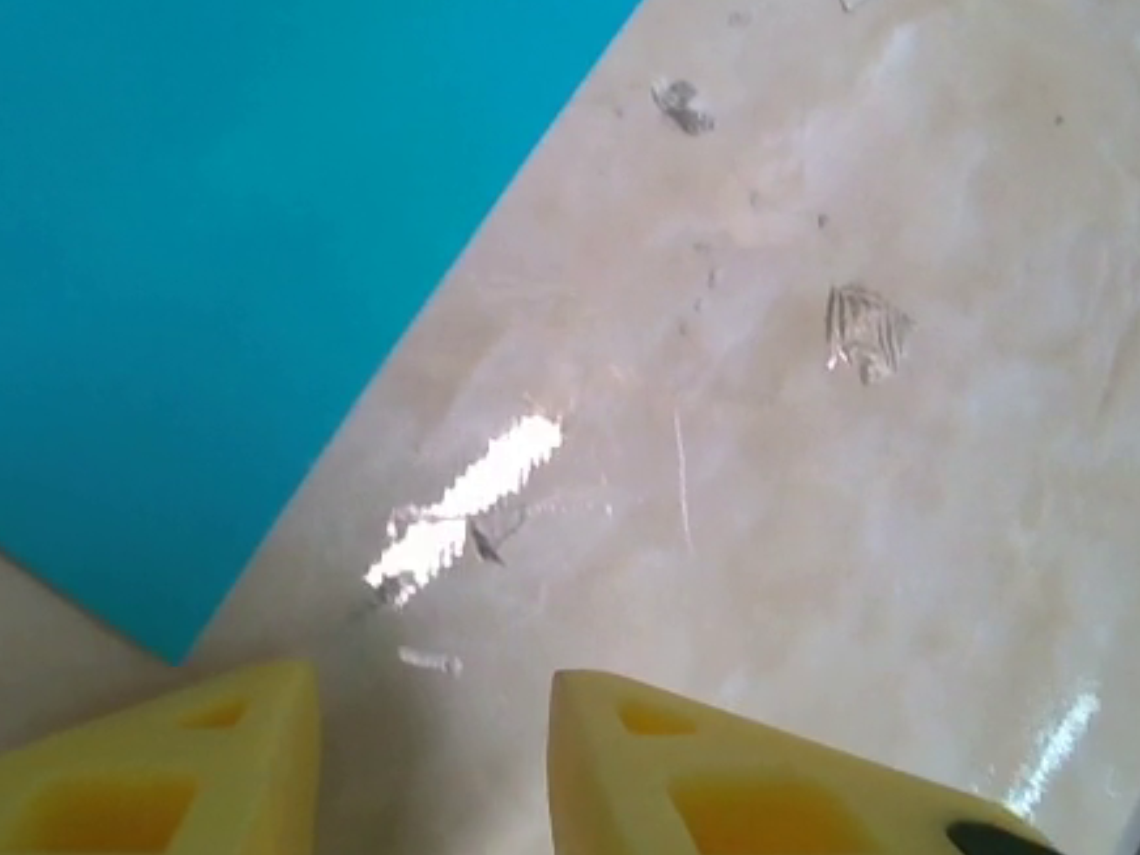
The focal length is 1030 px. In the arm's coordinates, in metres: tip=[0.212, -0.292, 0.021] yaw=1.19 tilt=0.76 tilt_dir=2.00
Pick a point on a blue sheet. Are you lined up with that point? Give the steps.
Blue sheet: at (82, 64)
Going straight down, the gripper lands at: (388, 694)
Error right in the picture ≈ -0.032 m
Error up in the picture ≈ 0.057 m
Picture right, in the arm's axes = (cos(yaw), sin(yaw)) = (cos(1.19), sin(1.19)) = (0.372, 0.928)
Picture up, in the arm's axes = (-sin(yaw), cos(yaw)) = (-0.928, 0.372)
Move = error right × picture right + error up × picture up = -0.032 × (0.372, 0.928) + 0.057 × (-0.928, 0.372) = (-0.065, -0.008) m
New position = tip + move = (0.212, -0.292) + (-0.065, -0.008) = (0.147, -0.300) m
Length of the move = √((-0.065)² + (-0.008)²) = 0.065 m
Lined up (within 0.02 m)? 0.065 ≥ 0.02, so no
